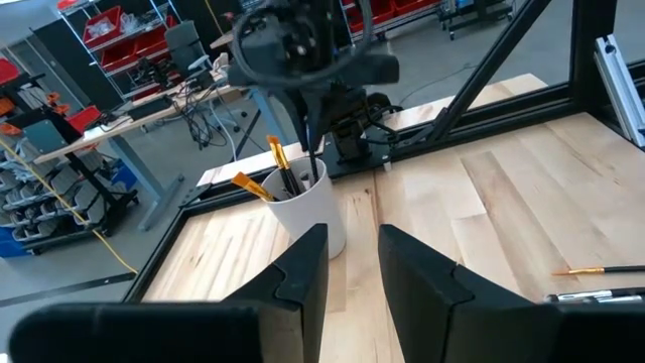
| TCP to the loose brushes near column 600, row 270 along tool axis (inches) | 6.4 |
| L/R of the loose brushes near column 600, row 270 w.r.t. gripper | right |
